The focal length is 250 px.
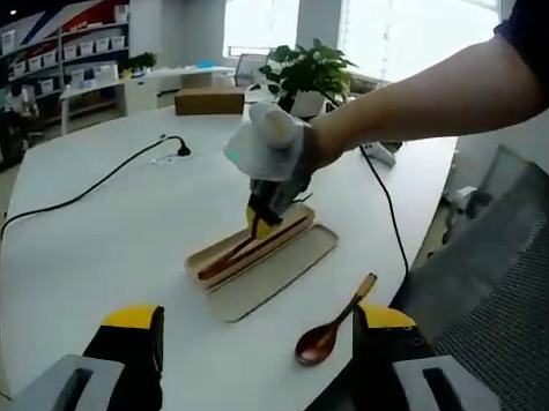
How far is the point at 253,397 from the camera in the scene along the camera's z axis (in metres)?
0.199

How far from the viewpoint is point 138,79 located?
2256mm

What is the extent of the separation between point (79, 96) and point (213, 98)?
446.1 centimetres

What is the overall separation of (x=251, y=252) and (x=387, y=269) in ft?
0.739

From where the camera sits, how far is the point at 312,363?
0.750 ft

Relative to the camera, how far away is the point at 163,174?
1.757ft

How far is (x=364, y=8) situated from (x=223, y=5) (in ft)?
9.483

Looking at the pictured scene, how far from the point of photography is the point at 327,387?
215mm

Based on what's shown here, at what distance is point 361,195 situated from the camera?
0.545 m

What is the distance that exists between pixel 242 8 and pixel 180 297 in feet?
14.764

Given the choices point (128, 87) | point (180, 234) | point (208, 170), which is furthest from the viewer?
point (128, 87)

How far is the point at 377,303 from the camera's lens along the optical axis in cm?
31.2

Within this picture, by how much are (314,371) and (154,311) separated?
0.223 metres

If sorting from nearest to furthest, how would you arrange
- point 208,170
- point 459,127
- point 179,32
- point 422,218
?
point 459,127 → point 422,218 → point 208,170 → point 179,32

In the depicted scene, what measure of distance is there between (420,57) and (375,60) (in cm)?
52.3

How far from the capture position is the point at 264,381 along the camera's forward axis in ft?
0.711

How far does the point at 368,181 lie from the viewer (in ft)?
1.984

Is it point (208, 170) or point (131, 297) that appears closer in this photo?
point (131, 297)

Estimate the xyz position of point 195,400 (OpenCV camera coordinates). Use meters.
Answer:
(-0.079, 0.206, 0.187)

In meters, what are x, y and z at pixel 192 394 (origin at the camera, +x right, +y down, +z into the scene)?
(-0.084, 0.202, 0.192)

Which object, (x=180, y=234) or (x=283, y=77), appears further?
(x=283, y=77)

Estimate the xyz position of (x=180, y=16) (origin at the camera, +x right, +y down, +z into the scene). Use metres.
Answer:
(-2.092, -4.265, 4.026)

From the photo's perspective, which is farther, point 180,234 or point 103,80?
point 103,80
